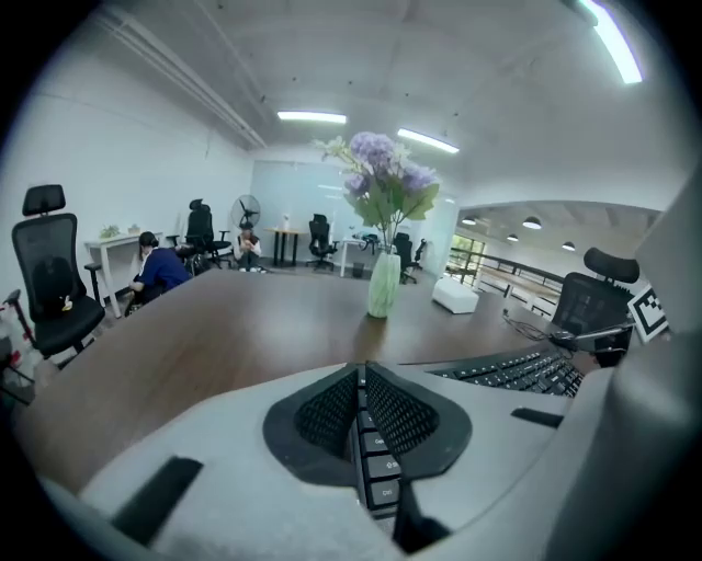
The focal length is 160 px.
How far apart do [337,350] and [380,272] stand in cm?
15.3

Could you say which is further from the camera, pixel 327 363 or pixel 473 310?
pixel 473 310

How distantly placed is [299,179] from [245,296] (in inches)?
158.22

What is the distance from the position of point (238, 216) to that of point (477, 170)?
19.070ft

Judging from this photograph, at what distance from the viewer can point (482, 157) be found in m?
2.920

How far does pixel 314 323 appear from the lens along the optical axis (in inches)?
10.56

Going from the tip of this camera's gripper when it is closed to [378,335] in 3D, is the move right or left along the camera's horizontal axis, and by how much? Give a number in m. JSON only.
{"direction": "right", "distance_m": 0.028}

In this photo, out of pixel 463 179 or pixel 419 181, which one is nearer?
pixel 419 181

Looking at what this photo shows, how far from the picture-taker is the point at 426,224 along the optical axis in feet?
14.706

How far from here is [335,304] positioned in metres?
0.349

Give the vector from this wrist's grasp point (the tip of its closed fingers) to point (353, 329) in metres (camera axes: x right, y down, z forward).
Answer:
(-0.013, 0.030, 0.163)

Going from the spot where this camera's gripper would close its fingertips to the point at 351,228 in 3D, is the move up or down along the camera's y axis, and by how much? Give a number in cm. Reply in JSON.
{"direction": "up", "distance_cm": 114.8}

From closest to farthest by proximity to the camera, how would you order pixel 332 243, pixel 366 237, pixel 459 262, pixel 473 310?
pixel 473 310
pixel 366 237
pixel 332 243
pixel 459 262

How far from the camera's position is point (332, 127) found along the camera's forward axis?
3.071 metres

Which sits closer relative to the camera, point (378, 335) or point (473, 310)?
point (378, 335)

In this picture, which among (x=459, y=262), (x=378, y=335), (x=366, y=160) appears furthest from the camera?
(x=459, y=262)

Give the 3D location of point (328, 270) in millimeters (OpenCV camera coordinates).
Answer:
(-599, -211, 3451)

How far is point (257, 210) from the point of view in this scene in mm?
3152

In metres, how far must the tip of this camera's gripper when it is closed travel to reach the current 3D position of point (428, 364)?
0.145

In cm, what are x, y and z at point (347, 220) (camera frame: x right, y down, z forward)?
(-22.7, -138.1, 371.3)

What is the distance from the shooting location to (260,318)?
25.1 centimetres

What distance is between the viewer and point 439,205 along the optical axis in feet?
13.632

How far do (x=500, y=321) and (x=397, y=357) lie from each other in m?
0.371

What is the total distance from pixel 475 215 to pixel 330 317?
6443 mm

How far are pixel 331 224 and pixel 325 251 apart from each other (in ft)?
2.612

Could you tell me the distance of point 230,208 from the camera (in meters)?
3.026

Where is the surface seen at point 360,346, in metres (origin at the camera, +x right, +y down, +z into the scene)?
(0.005, 0.098, 0.231)
